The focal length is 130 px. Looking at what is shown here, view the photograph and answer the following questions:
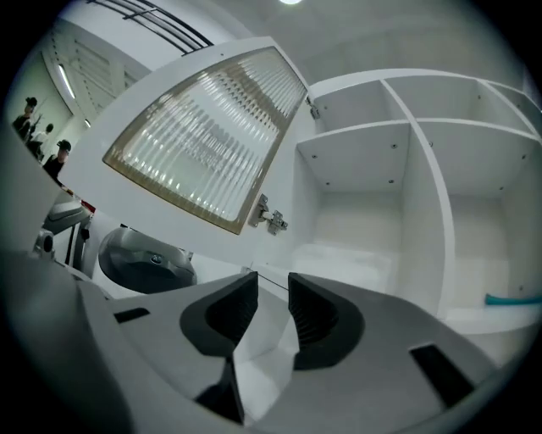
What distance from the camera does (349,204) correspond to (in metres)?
0.396

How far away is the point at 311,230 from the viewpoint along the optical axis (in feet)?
1.331

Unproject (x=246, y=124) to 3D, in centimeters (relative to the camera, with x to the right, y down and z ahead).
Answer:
(-4.9, -16.5, 20.4)

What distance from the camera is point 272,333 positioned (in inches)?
10.79

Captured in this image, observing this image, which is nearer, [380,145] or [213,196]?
[213,196]

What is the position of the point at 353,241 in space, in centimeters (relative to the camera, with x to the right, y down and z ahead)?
(24.3, 8.1, 34.4)

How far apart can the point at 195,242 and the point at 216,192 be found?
0.074 m

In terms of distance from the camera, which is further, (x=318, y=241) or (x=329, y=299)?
(x=318, y=241)

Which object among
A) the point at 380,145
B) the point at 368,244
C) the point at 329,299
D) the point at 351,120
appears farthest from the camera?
the point at 351,120

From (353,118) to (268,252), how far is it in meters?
0.613

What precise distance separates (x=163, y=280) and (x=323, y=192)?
0.741 m

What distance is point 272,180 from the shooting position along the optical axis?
0.256 metres

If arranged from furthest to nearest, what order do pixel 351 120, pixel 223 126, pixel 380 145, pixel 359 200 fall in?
pixel 351 120 > pixel 359 200 > pixel 380 145 > pixel 223 126

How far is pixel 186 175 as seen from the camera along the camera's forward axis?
0.470ft

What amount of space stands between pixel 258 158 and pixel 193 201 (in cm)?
14.0

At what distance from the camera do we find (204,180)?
0.161 metres

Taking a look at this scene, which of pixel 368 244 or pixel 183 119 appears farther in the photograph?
pixel 368 244

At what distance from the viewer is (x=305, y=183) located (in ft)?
1.180

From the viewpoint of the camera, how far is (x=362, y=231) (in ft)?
1.103

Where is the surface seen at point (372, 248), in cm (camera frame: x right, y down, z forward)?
(27.9, 9.8, 30.1)

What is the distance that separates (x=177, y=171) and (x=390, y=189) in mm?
511

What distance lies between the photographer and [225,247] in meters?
0.185

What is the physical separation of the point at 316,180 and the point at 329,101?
0.349 metres
